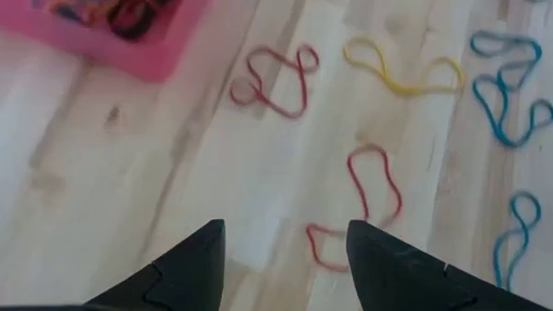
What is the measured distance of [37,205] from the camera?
0.914 feet

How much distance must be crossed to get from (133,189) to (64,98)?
0.353 feet

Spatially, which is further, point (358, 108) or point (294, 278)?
point (358, 108)

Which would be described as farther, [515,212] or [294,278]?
[515,212]

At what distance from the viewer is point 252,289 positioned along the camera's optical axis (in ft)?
0.947

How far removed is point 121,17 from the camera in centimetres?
33.0

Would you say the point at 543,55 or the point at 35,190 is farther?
the point at 543,55

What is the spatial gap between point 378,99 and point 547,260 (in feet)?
0.729

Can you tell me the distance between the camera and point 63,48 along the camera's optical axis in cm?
31.9

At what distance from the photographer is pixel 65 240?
275mm

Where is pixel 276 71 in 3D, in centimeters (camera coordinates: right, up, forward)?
(-0.1, 8.3, 35.4)

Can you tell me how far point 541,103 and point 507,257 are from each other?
178 mm

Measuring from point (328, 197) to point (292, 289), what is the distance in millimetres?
89

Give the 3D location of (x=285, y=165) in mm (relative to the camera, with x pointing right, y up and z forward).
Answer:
(7, -10, 326)

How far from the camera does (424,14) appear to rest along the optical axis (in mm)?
406

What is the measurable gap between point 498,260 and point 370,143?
16.2cm

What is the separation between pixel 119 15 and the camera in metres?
0.330

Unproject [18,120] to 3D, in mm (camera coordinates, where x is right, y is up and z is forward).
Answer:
(-228, 31, 297)

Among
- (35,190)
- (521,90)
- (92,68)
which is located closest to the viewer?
(35,190)

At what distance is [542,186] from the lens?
0.366 m

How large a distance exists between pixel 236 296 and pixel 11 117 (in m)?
0.252

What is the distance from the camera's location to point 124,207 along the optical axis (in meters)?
0.290

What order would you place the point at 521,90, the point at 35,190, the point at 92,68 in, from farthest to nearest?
the point at 521,90
the point at 92,68
the point at 35,190
